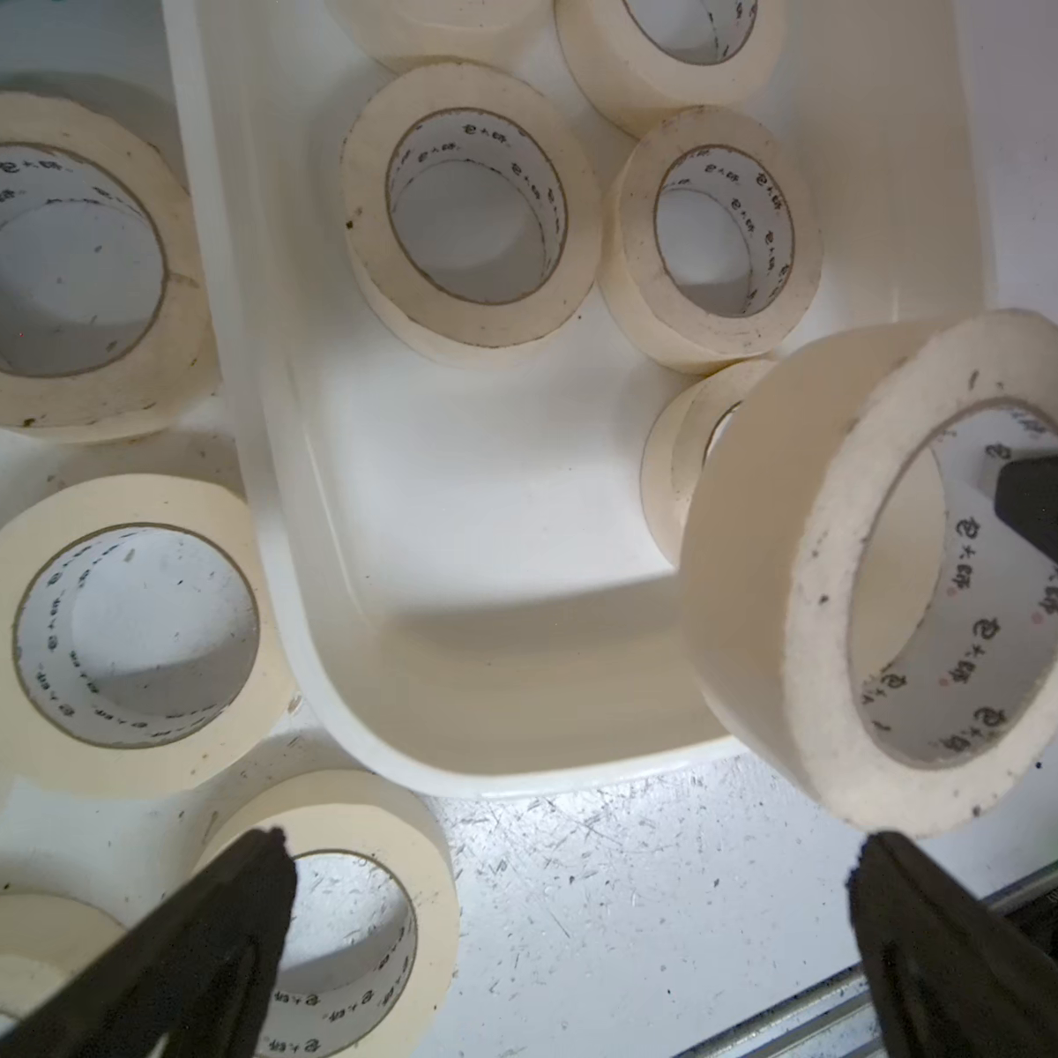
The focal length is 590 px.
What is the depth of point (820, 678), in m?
0.119
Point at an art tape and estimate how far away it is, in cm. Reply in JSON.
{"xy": [122, 670], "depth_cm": 25.1}
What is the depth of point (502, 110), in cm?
26.2
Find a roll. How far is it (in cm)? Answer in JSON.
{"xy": [16, 251], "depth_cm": 24.2}
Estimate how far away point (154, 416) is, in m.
0.232
